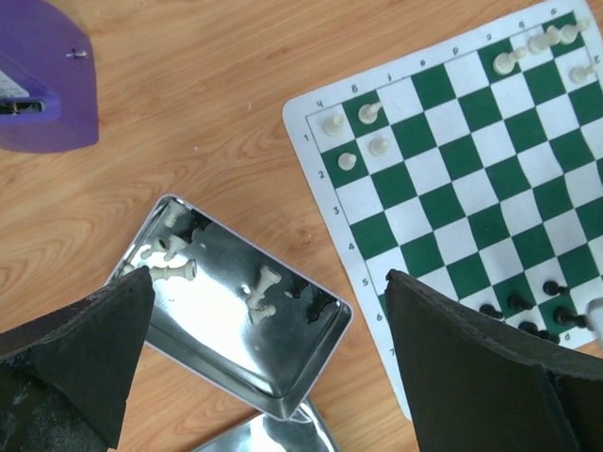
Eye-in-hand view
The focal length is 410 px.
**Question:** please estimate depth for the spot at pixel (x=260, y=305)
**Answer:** 381 mm

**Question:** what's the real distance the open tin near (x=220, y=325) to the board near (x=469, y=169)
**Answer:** 285 mm

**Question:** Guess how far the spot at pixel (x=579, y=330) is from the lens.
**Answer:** 429 mm

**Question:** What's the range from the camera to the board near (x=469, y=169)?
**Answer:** 413 mm

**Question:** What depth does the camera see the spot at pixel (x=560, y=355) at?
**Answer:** 80 mm

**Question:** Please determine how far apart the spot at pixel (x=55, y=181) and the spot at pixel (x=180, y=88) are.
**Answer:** 143 mm

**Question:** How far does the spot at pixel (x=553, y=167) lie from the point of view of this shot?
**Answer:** 424 mm

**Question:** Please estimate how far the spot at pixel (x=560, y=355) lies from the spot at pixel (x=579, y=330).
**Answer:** 427 mm

